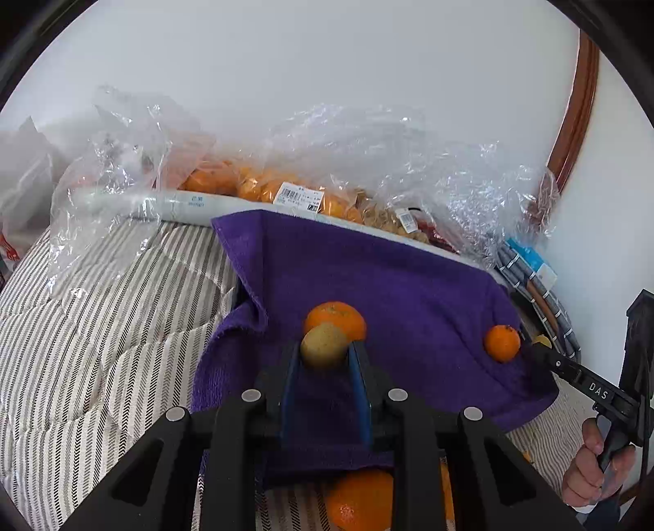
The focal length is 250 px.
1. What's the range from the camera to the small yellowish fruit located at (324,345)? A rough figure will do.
Roughly 0.11 metres.
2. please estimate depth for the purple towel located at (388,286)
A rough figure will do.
Roughly 0.25 metres.
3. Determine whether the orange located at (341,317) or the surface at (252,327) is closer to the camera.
The surface at (252,327).
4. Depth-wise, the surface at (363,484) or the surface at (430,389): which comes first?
The surface at (363,484).
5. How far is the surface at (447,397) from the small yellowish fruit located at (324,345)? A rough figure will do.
Roughly 0.13 metres.
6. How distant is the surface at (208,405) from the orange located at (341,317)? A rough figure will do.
Roughly 0.10 metres.
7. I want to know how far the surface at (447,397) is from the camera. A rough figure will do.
Roughly 0.17 metres.
